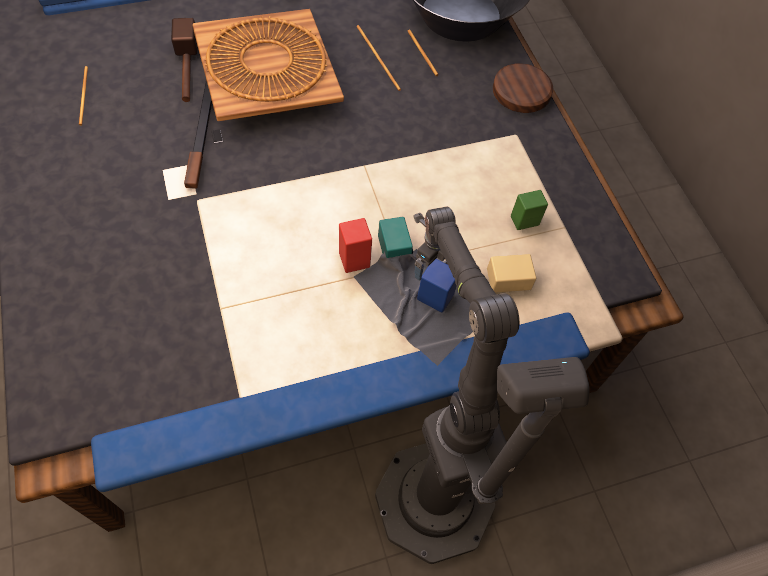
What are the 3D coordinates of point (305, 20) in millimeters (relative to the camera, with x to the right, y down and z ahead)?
(-318, -1085, 2827)

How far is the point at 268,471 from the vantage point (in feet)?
9.323

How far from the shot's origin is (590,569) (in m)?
2.722

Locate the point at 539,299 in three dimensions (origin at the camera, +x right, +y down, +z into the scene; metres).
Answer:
(0.527, 0.039, 2.363)

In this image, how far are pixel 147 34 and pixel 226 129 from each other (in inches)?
24.85

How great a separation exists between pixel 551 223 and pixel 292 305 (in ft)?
3.214

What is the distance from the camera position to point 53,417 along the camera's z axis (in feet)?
6.812

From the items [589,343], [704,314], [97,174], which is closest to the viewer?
[589,343]

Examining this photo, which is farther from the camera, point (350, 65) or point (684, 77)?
point (684, 77)

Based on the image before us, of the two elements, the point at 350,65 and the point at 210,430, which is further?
the point at 350,65

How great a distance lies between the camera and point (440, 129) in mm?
2726

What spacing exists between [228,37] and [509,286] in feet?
4.842

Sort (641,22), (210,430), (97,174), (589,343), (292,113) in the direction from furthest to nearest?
1. (641,22)
2. (292,113)
3. (97,174)
4. (589,343)
5. (210,430)

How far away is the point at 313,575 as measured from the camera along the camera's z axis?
104.58 inches

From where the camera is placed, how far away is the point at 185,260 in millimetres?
2369

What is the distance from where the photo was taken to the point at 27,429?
6.740 ft

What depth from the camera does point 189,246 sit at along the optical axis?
2.398 m

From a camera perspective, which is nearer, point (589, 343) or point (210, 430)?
point (210, 430)

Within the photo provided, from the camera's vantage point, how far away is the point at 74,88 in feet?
8.947

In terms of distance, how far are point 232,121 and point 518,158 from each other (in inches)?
43.65

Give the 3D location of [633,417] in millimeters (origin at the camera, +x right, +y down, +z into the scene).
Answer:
(1089, 565, 3044)

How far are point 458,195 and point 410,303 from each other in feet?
1.634

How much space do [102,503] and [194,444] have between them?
665mm
